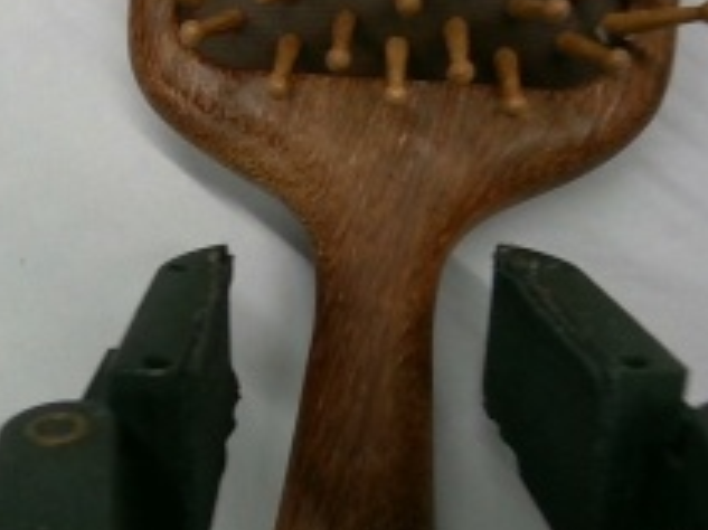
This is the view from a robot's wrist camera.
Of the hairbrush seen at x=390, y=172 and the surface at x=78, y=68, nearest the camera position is the hairbrush seen at x=390, y=172.
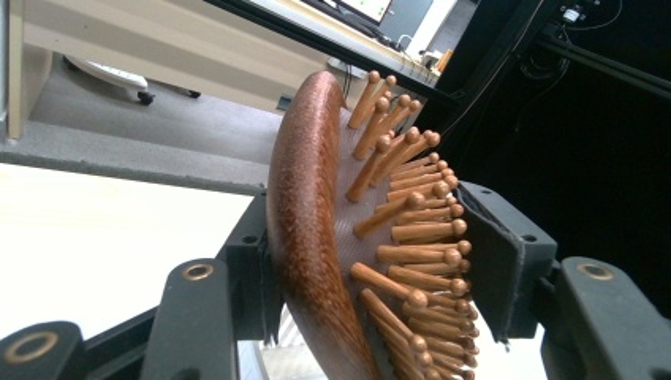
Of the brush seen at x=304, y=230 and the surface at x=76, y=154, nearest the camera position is the brush seen at x=304, y=230.
